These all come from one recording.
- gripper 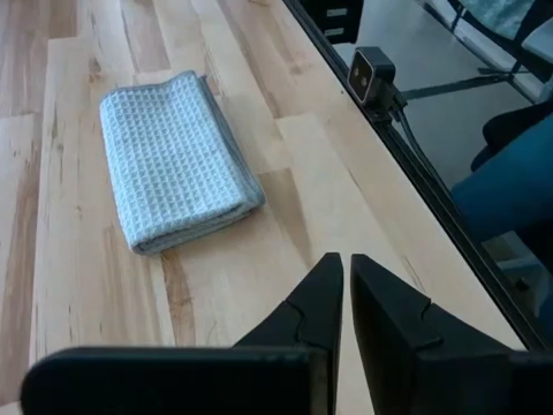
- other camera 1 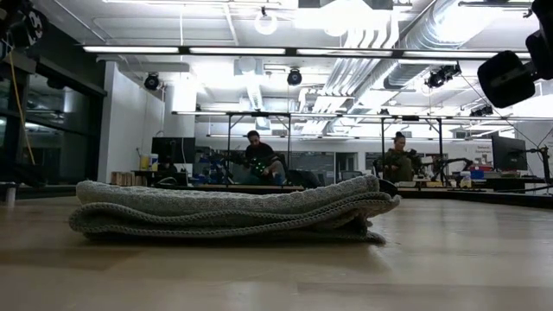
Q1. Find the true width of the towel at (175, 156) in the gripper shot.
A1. 11.1 centimetres wide.

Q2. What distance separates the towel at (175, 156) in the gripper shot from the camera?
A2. Maybe 32.4 centimetres.

